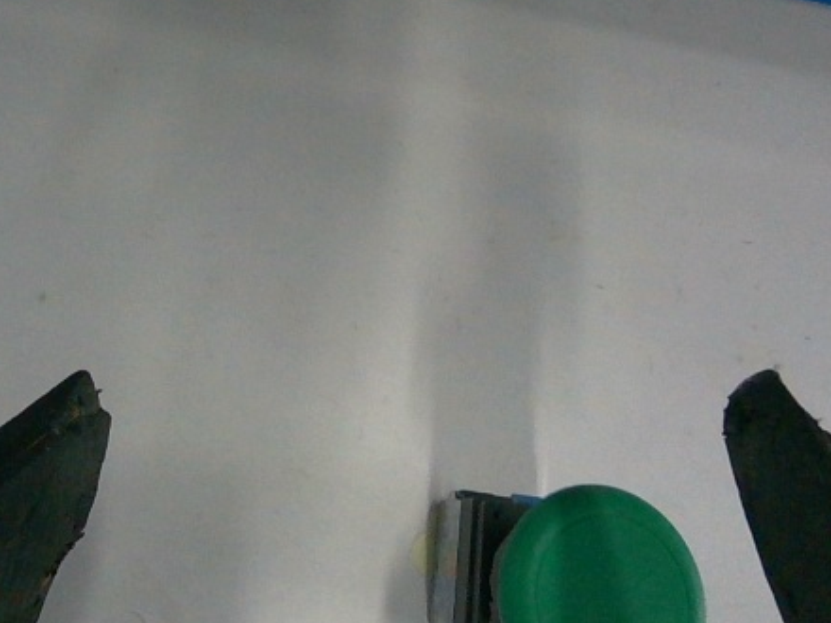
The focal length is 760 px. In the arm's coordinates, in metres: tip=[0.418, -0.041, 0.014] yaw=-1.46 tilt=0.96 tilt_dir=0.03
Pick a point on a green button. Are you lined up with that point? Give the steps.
Green button: at (599, 584)
Spot straight below the gripper: (330, 485)
Gap right in the image: about 0.040 m
Gap up in the image: about -0.023 m
Image right, in the arm's axes = (cos(yaw), sin(yaw)) = (cos(-1.46), sin(-1.46)) = (0.111, -0.994)
Image up, in the arm's axes = (-sin(yaw), cos(yaw)) = (0.994, 0.111)
Move = gap right * image right + gap up * image up = 0.040 * (0.111, -0.994) + (-0.023) * (0.994, 0.111) = (-0.018, -0.042) m
New position = tip + move = (0.418, -0.041) + (-0.018, -0.042) = (0.400, -0.083) m
Length of the move = sqrt((-0.018)^2 + (-0.042)^2) = 0.046 m
Lined up (within 0.02 m)? 0.046 >= 0.02, so no
